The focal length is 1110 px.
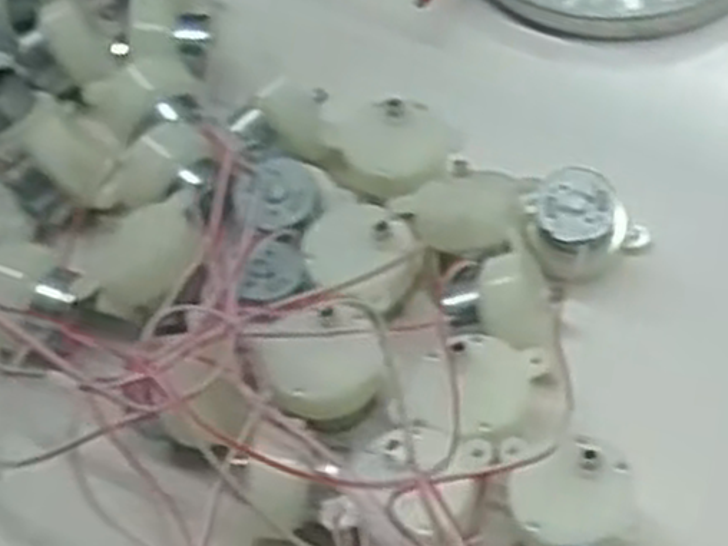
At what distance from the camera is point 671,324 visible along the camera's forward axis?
0.33 metres

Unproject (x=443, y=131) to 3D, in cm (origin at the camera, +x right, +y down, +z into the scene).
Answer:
(2.7, -4.5, 36.1)

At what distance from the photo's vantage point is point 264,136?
0.37 meters

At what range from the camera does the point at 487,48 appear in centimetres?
40.0

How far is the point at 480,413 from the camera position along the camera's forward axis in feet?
0.97

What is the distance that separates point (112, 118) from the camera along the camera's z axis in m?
0.38

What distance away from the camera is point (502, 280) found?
0.31 m

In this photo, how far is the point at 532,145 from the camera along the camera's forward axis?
358 mm

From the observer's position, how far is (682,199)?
0.35 metres

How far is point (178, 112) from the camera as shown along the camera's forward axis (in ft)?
1.27
